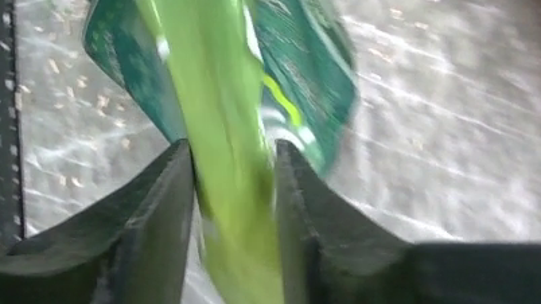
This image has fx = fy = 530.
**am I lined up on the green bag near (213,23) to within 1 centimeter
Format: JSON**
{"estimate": false}

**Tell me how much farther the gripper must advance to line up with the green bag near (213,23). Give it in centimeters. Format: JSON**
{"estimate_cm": 2.4}

